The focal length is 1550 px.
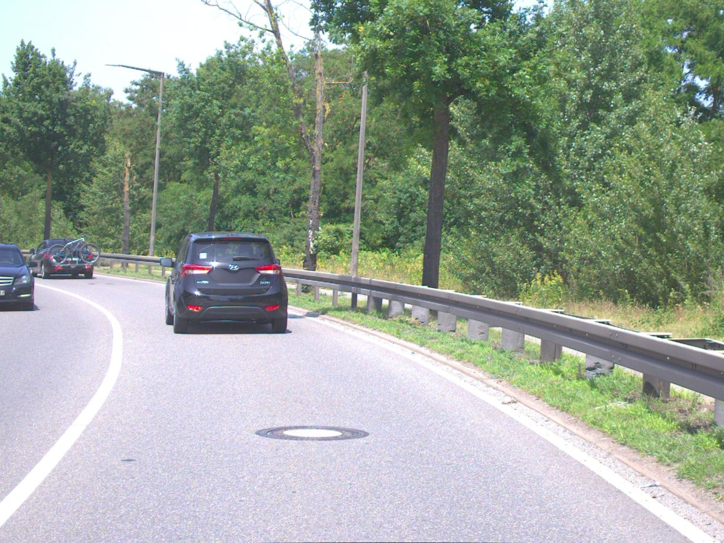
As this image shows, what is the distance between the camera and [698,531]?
8.03m

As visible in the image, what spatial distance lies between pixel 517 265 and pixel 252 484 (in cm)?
2817

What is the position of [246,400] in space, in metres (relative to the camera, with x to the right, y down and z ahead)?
(-1.06, 1.17, 14.16)

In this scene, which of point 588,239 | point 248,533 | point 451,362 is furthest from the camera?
point 588,239

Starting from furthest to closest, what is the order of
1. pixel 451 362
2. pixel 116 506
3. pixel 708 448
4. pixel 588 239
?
pixel 588 239 > pixel 451 362 > pixel 708 448 > pixel 116 506

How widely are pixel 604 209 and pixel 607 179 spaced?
3.36 metres

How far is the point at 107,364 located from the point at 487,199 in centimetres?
2231

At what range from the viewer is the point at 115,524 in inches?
324

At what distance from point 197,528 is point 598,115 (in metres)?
30.2

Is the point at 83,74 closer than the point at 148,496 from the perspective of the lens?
No

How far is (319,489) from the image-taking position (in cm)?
931

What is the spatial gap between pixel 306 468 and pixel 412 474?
0.72m

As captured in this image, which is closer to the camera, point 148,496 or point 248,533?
point 248,533

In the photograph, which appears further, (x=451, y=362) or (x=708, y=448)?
(x=451, y=362)

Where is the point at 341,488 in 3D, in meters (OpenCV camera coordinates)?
(-0.12, 1.31, 9.39)

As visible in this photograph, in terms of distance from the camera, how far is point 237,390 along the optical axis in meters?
15.1

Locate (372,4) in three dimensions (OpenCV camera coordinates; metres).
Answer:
(0.18, -4.53, 26.46)

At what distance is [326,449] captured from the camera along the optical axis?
11.0 metres

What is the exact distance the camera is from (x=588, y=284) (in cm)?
3498

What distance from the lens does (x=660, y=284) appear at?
33449 mm

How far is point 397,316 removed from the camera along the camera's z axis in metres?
26.4

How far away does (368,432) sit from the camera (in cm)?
1190

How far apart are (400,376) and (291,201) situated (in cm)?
6243
